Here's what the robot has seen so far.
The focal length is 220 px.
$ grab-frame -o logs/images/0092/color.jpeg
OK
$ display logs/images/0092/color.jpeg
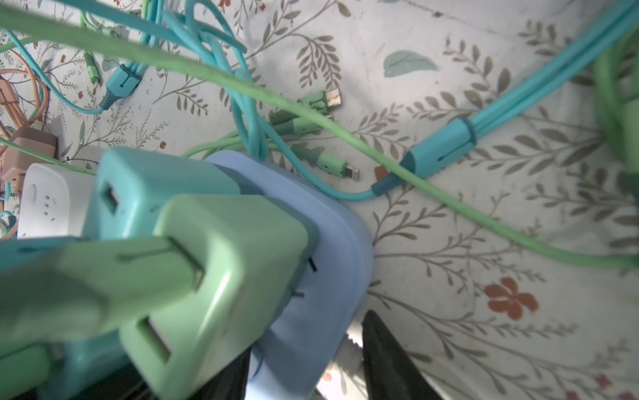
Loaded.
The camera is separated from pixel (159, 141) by seventeen centimetres.
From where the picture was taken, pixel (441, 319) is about nine centimetres away.
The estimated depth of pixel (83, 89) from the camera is twenty-three centimetres.
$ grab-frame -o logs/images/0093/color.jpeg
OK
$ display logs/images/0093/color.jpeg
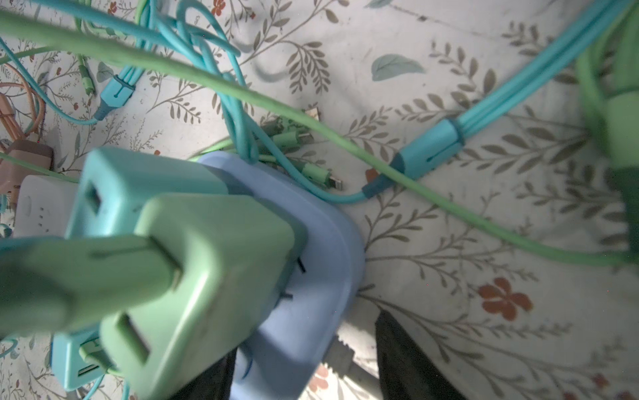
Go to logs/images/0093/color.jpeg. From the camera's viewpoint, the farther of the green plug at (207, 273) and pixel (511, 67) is pixel (511, 67).
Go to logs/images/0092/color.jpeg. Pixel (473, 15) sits nine centimetres from the camera.
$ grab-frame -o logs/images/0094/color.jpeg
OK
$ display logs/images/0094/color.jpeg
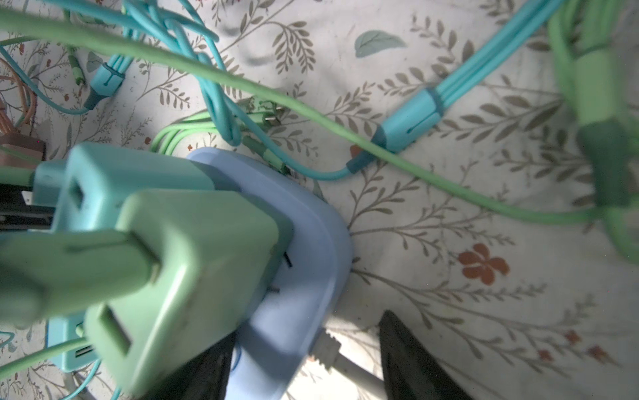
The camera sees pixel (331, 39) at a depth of eleven centimetres.
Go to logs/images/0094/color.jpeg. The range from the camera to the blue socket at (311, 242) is eight centimetres.
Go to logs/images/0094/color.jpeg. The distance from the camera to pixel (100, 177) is six centimetres.
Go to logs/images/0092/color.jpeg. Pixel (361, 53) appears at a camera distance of eleven centimetres.
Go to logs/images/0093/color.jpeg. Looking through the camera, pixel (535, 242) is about eight centimetres away.
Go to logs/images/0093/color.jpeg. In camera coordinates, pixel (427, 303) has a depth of nine centimetres.
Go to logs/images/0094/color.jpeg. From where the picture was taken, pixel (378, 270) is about ten centimetres away.
